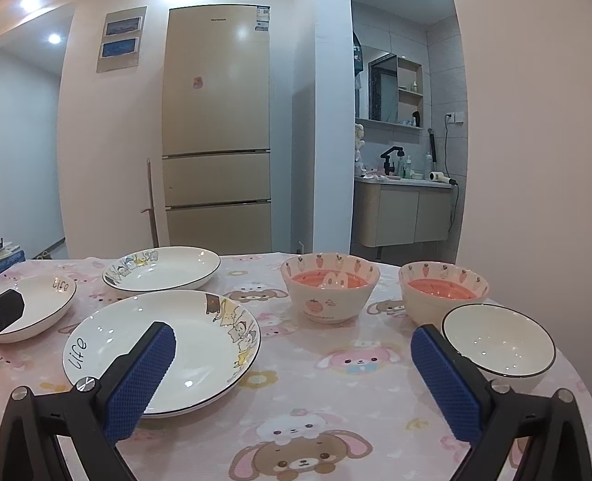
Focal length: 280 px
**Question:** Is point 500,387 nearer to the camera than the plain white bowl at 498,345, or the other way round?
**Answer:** Point 500,387.

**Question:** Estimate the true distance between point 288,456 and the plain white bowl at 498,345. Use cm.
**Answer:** Roughly 21.3 cm.

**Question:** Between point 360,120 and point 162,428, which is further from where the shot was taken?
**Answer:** Point 360,120.

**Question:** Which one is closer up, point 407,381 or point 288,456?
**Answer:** Point 288,456.

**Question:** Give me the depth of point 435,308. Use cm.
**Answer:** Roughly 26.5 cm.

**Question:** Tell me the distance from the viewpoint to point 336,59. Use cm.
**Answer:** Roughly 131.1 cm.

